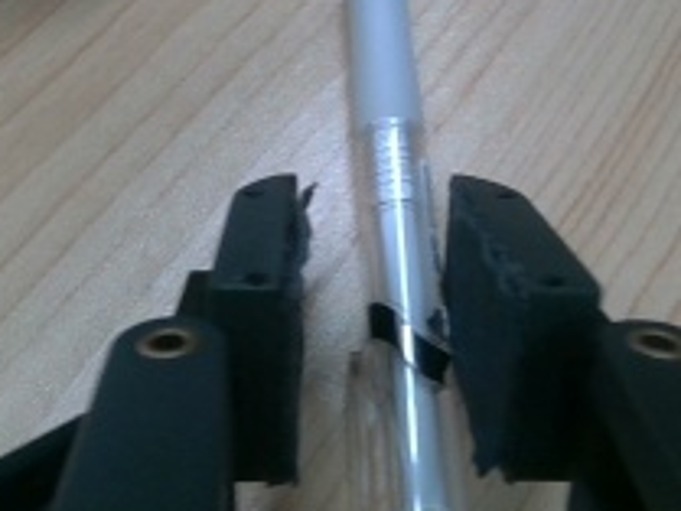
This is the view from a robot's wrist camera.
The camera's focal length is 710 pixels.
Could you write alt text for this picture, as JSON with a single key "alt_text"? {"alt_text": "Close-up of a clear and pale grey pen lying on a light wood-grain surface between two dark gripper jaws."}
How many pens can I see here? One pen
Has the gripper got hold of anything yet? It doesn't seem to have a grip on anything yet, as its jaws are open on either side of a pen with a clear gap on the left.
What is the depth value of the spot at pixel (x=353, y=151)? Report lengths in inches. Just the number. 4.9
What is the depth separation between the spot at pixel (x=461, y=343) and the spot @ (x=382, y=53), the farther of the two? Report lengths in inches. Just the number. 1.4
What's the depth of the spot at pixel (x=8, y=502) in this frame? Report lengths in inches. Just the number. 2.5
